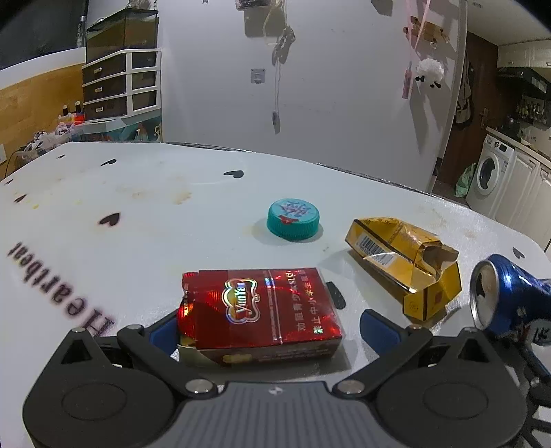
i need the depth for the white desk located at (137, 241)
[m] around 0.215 m
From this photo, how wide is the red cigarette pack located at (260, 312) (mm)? around 53 mm
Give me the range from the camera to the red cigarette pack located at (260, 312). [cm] around 13.1 cm
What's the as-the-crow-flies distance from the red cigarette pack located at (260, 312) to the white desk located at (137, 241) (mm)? around 152 mm
